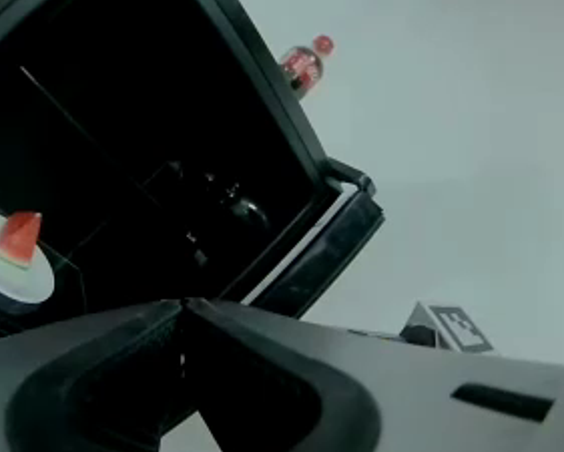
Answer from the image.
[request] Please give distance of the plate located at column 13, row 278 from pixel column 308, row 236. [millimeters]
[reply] 370
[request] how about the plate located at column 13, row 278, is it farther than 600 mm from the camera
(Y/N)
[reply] N
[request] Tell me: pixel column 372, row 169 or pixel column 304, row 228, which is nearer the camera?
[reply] pixel column 304, row 228
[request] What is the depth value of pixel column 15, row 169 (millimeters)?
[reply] 375
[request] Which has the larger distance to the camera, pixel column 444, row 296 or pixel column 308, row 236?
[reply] pixel column 444, row 296
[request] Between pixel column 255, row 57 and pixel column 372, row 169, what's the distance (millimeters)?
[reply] 615
